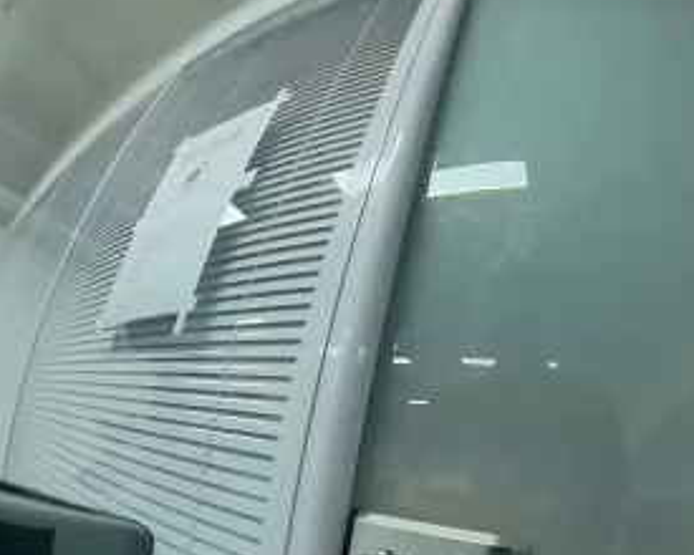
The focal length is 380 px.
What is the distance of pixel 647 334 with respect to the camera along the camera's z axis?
0.254 m

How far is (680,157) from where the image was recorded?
32.5cm

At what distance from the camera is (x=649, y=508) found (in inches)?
7.12

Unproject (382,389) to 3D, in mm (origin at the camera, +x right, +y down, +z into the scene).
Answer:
(32, 107, 359)

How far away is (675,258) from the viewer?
27.5cm

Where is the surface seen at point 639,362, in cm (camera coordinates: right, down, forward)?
(23.4, 5.3, 24.5)

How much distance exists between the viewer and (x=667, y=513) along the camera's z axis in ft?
0.564

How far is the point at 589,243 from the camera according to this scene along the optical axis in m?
0.326

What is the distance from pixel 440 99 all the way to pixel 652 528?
0.585 metres

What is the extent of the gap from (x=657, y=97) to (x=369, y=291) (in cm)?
42.6

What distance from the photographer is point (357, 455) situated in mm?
329

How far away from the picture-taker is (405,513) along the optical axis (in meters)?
0.281

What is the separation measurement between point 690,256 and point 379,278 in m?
0.303

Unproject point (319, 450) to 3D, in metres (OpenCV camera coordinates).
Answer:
(-0.030, 0.154, 0.326)

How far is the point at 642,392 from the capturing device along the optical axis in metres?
0.231

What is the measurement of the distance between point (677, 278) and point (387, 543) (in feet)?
1.147
